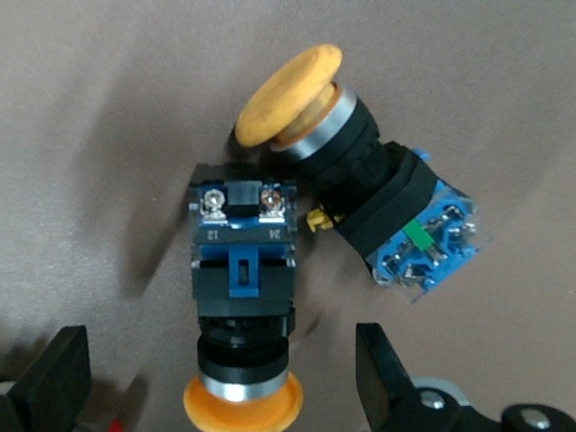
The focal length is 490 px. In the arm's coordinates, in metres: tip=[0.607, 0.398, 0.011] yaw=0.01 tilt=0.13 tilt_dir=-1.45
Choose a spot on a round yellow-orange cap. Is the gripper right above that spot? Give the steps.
Round yellow-orange cap: at (246, 421)
Spot straight below the gripper: (222, 336)
Offset right in the picture ≈ 0.008 m
Offset up in the picture ≈ -0.016 m
Picture right, in the arm's axes = (cos(yaw), sin(yaw)) = (cos(0.01), sin(0.01)) = (1.000, 0.010)
Picture up, in the arm's axes = (-sin(yaw), cos(yaw)) = (-0.010, 1.000)
Move = offset right × picture right + offset up × picture up = 0.008 × (1.000, 0.010) + (-0.016) × (-0.010, 1.000) = (0.008, -0.016) m
New position = tip + move = (0.607, 0.398) + (0.008, -0.016) = (0.615, 0.382) m
Length of the move = √(0.008² + (-0.016)²) = 0.018 m
Lined up (within 0.02 m)? 0.018 < 0.02, so yes
